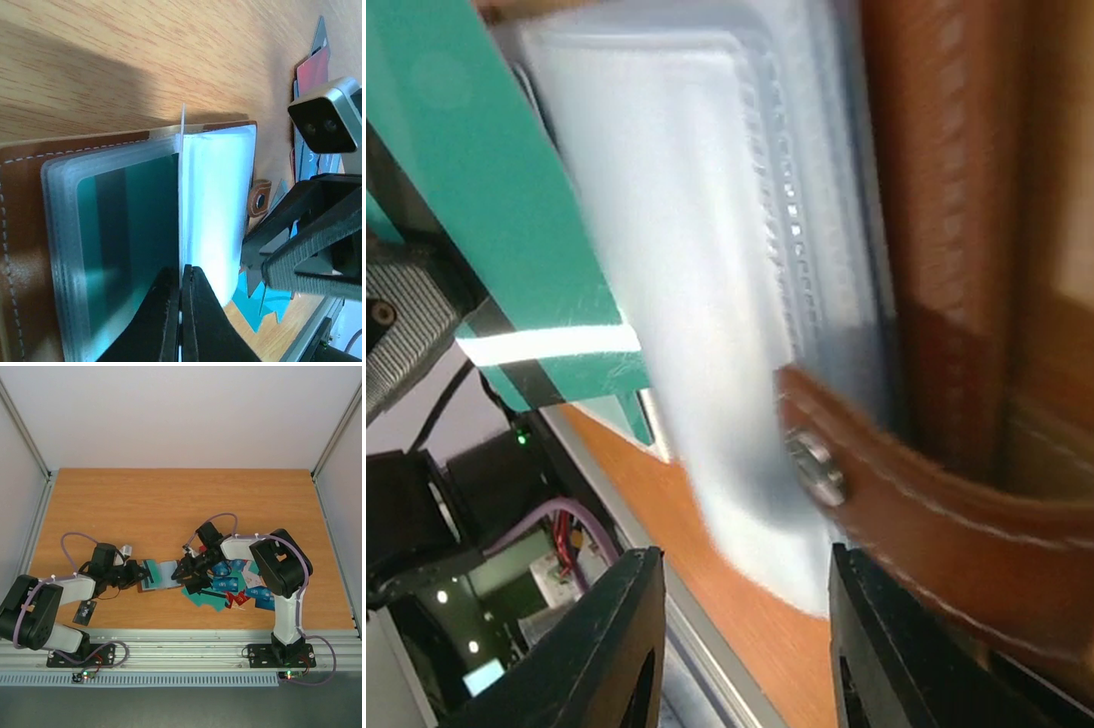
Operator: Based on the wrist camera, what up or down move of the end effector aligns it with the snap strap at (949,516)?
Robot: up: 34 mm
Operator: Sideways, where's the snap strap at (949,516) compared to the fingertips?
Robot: right: 19 mm
